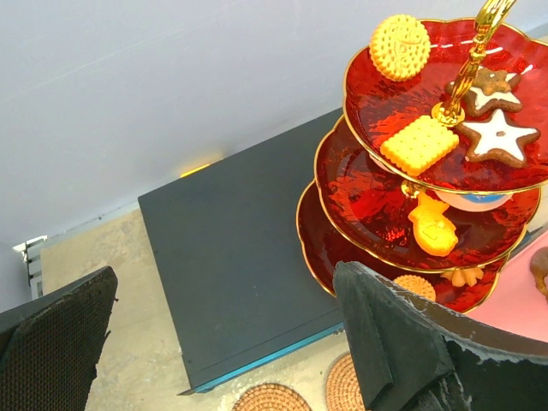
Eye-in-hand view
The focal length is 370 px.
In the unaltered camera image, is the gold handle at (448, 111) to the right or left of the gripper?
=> right
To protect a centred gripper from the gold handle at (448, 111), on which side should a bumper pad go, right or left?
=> right
